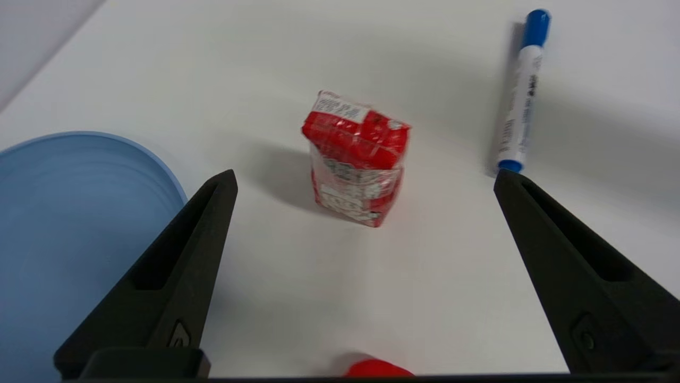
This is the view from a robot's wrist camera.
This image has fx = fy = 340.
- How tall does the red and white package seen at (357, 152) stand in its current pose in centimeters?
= 8.7
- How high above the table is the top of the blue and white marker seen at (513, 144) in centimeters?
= 2.1
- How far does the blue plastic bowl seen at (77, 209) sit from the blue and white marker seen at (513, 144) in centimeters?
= 30.4
